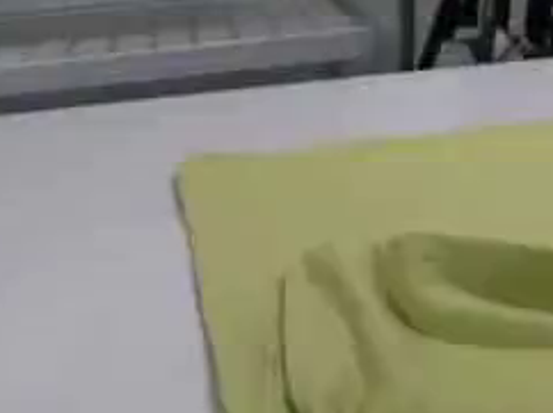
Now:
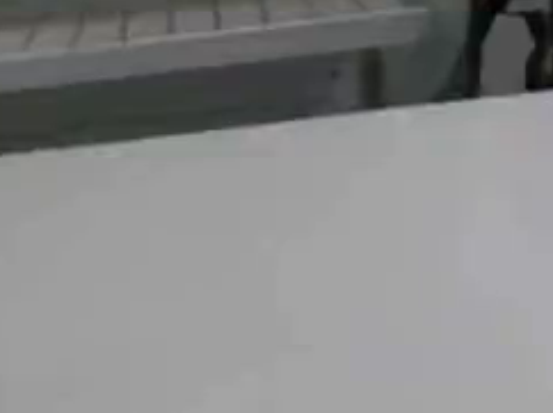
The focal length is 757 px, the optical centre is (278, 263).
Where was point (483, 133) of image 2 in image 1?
[382, 96]
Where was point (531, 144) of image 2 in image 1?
[416, 102]
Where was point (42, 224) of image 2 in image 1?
[45, 151]
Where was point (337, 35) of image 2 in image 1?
[294, 50]
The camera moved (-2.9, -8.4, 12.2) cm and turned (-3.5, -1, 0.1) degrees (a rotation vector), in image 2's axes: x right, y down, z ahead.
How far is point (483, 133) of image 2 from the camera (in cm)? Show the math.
Match in image 1: (382, 96)
Lens distortion: small
With the camera's turn undone = (382, 96) rotated by (3.5, 1, -0.1) degrees = (397, 46)
Disparity in y = 46 - 133 = -87 px
Pixels from centre = 46 - 263 = -217 px
Depth = (focal length * move down - pixels from centre * move ahead) / disparity = (757 * (-8.4) - (-217) * 12.2) / (-87) = (-6358.8 - (-2647.4)) / (-87) = -3711.4 / (-87) = 42.7 cm
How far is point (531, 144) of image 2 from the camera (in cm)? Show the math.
Match in image 1: (416, 102)
Lens distortion: small
With the camera's turn undone = (416, 102) rotated by (3.5, 1, -0.1) degrees = (432, 52)
Disparity in x = 432 - 531 = -99 px
Pixels from centre = 432 - 278 = 154 px
Depth = (focal length * move right - pixels from centre * move ahead) / disparity = (757 * (-2.9) - 154 * 12.2) / (-99) = (-2195.3 - 1878.8) / (-99) = -4074.1 / (-99) = 41.2 cm
